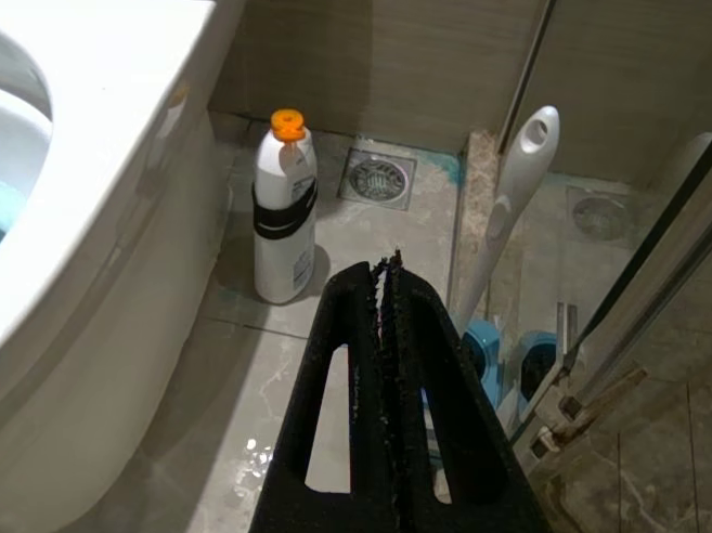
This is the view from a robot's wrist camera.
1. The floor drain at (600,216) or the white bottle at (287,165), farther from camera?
floor drain
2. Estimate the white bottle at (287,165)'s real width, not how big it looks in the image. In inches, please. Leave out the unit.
2.6
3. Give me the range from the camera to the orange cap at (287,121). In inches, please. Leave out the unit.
26.1
